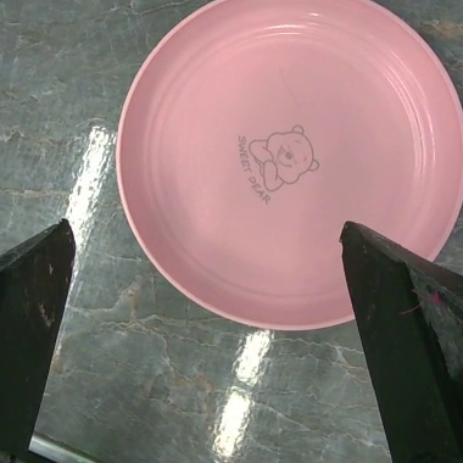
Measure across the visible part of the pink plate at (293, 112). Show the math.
True span ~ 19.7 cm
Edges: (150, 257), (429, 48)
Span in the image = sqrt((429 - 150)**2 + (257 - 48)**2) = 349 px
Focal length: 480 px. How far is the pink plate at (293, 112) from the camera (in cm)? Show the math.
Depth = focal length * true span / span in the image = 480 * 19.7 / 349 = 27.1 cm
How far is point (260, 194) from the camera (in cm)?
29.5
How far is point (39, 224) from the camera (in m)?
0.323
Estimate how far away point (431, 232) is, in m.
0.261
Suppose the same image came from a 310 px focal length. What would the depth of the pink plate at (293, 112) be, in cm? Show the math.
Depth = focal length * true span / span in the image = 310 * 19.7 / 349 = 17.5 cm
